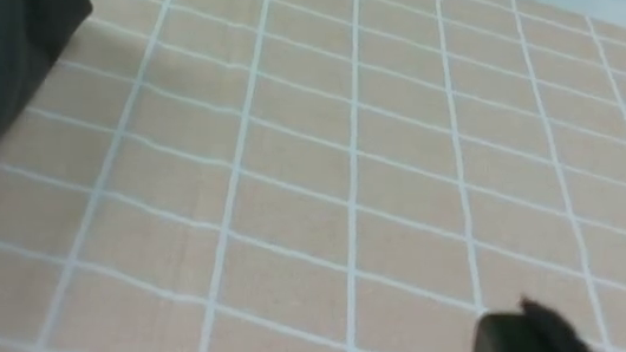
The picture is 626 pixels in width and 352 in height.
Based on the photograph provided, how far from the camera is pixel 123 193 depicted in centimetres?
38.0

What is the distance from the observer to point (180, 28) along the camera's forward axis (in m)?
0.486

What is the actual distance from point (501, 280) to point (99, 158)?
15.6 centimetres

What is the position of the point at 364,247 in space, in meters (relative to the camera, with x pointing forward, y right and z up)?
(0.399, 0.019, -0.026)

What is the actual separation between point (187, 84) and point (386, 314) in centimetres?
14.0

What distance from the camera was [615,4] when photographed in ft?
2.229

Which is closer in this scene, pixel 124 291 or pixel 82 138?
pixel 124 291

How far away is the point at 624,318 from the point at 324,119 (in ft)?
0.468

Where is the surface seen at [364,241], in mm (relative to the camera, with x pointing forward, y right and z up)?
(402, 19, -24)

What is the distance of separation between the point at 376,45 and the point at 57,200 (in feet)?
0.718

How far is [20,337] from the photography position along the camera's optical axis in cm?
31.3

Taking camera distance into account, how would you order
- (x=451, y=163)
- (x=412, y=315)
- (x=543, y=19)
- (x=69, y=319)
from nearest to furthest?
(x=69, y=319) → (x=412, y=315) → (x=451, y=163) → (x=543, y=19)

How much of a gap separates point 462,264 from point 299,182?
0.069m

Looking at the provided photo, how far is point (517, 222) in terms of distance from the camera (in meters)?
0.445

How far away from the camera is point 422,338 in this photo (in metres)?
0.369

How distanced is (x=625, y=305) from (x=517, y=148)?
9.8 cm

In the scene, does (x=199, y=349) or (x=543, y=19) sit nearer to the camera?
(x=199, y=349)

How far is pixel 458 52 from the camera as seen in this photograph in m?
0.557

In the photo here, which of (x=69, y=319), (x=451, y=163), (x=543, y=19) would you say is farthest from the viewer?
(x=543, y=19)

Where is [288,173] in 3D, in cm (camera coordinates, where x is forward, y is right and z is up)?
(42.2, -1.0, 0.1)

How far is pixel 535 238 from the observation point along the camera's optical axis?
0.441m

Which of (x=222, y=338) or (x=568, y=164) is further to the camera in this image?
(x=568, y=164)

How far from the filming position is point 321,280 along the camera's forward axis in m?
0.376
